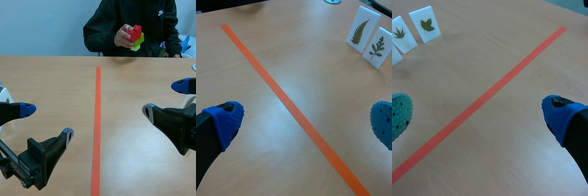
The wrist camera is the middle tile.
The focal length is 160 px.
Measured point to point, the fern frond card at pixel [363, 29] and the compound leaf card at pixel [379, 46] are 67 mm apart.
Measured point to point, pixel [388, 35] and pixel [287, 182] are 375 mm apart.
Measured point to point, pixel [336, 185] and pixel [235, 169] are 162 mm apart.
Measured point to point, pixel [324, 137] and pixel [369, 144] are 85 mm apart.
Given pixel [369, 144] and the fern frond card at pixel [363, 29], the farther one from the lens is the fern frond card at pixel [363, 29].
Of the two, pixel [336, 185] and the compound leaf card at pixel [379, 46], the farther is the compound leaf card at pixel [379, 46].
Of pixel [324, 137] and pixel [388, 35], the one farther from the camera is pixel [388, 35].
